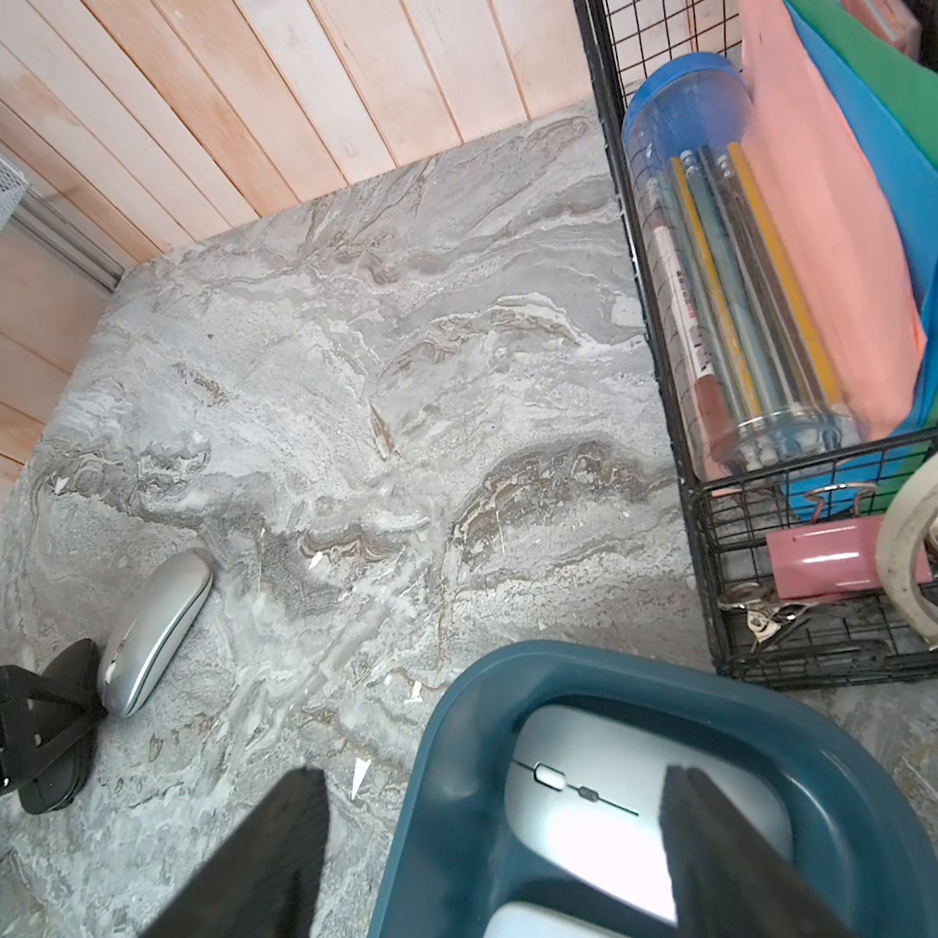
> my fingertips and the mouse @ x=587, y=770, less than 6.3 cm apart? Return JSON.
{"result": false}
